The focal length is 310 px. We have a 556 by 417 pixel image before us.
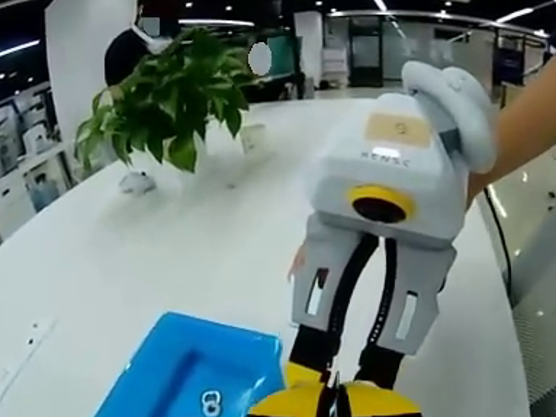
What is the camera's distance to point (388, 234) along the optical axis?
6.07 inches

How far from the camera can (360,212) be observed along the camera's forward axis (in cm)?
12.6

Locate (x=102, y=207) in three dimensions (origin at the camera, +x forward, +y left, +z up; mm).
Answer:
(693, 451, 17)

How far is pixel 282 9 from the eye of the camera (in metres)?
1.751

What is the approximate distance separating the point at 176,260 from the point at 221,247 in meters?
0.071

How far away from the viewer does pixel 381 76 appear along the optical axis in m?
5.849

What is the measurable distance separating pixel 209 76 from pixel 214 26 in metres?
5.334

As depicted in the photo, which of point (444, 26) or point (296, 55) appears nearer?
point (296, 55)

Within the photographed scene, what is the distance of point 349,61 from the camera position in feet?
19.671

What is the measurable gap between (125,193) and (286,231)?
0.508 metres

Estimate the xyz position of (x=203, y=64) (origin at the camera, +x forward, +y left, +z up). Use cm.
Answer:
(55.7, 15.6, 28.7)

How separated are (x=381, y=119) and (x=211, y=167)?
709 millimetres

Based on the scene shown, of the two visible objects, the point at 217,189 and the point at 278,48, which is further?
the point at 278,48

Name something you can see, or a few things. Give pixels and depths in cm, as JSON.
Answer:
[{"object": "shallow blue rectangular plastic container", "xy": [153, 404], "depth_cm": 22.1}, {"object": "green potted plant", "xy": [164, 99], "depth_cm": 49.0}]

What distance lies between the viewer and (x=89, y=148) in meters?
0.519

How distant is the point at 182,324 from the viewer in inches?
10.33

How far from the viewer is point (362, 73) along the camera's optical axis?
5.999 m

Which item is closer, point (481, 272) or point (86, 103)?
point (481, 272)
